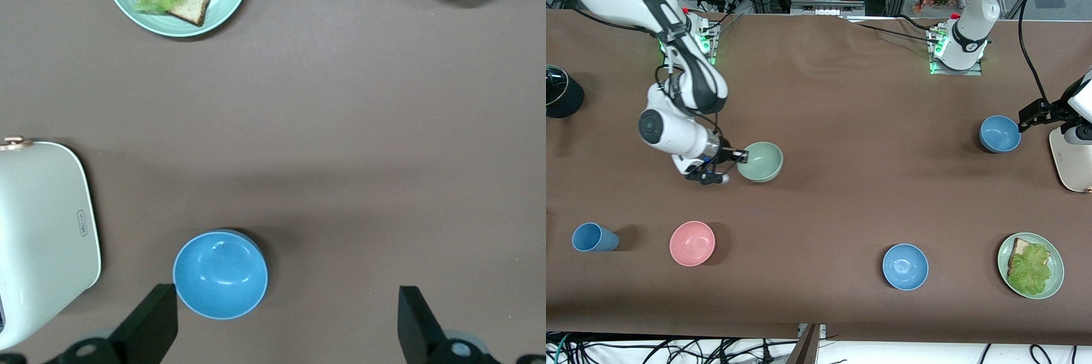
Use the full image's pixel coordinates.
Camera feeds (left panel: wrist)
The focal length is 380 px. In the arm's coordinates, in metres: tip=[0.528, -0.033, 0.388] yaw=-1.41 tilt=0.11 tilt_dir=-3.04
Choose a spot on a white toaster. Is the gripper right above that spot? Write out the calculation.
White toaster: at (39, 236)
Going straight down, the gripper lands at: (308, 140)
Error right in the picture ~ -0.322 m
Error up in the picture ~ -0.088 m
Picture right, in the arm's axes = (cos(yaw), sin(yaw)) = (cos(-1.41), sin(-1.41)) = (0.160, -0.987)
Picture up, in the arm's axes = (-sin(yaw), cos(yaw)) = (0.987, 0.160)
Move = error right * picture right + error up * picture up = -0.322 * (0.160, -0.987) + (-0.088) * (0.987, 0.160) = (-0.138, 0.304) m
New position = tip + move = (0.528, -0.033) + (-0.138, 0.304) = (0.390, 0.271) m
Distance to move = sqrt((-0.138)**2 + 0.304**2) = 0.334 m
Lined up (within 0.02 m)? 0.334 >= 0.02, so no
